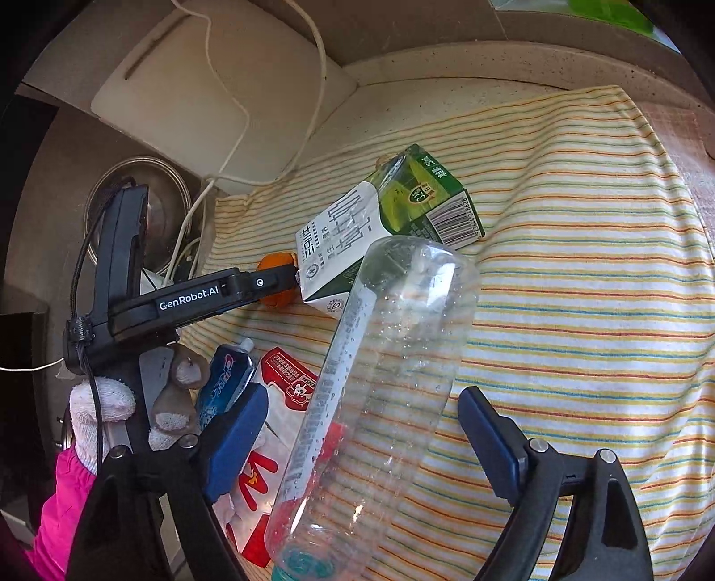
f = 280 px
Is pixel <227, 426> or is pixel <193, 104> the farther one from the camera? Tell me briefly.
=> Pixel <193, 104>, I'd say.
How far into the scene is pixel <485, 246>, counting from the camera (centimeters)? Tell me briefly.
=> About 13.5 cm from the camera.
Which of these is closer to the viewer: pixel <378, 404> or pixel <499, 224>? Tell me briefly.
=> Should be pixel <378, 404>.
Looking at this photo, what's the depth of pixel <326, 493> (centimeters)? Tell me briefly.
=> About 8.7 cm from the camera.
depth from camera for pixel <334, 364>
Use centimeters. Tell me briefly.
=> Looks like 9.8 cm.
